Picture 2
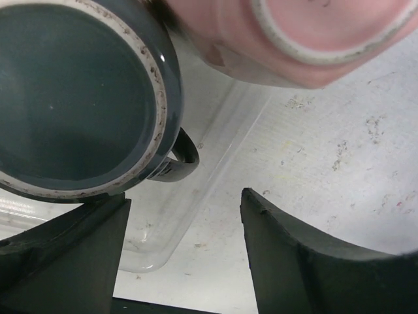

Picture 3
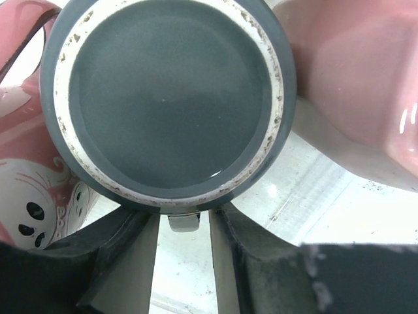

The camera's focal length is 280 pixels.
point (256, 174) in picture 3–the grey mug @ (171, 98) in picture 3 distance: 4 centimeters
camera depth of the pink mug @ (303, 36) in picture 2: 7 centimeters
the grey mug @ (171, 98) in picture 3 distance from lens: 9 centimeters
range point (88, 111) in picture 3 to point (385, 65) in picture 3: 8 centimeters
